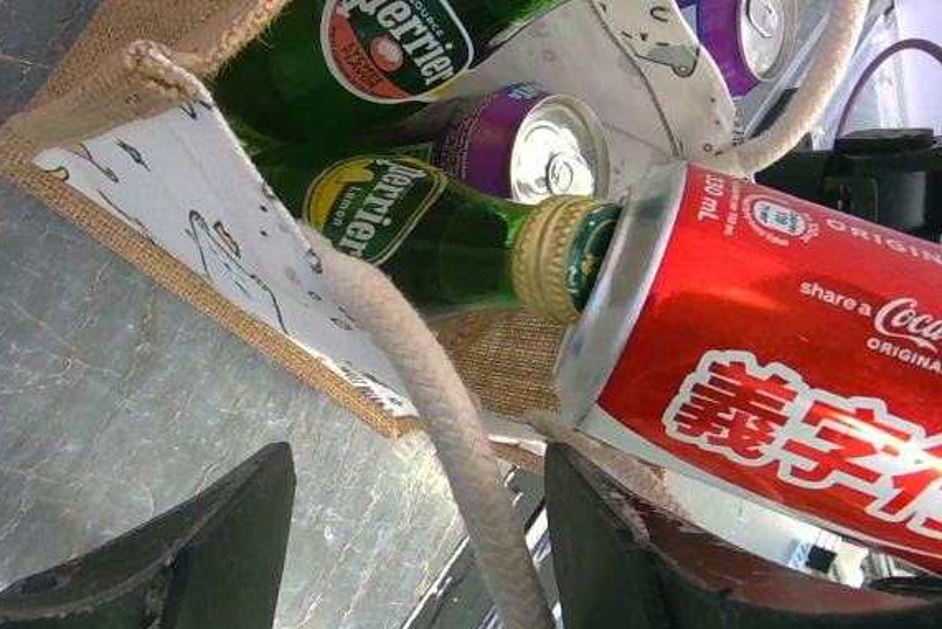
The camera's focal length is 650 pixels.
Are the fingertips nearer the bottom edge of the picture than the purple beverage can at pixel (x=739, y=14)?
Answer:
Yes.
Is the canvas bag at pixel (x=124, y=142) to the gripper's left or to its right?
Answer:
left
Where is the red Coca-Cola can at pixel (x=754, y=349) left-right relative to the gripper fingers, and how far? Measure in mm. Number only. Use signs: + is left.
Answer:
-63
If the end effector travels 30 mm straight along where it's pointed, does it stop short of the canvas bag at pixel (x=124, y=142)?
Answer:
Yes.
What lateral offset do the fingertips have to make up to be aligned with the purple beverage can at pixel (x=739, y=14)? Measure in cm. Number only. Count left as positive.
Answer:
-14
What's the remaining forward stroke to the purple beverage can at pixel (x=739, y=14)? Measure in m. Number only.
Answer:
0.22
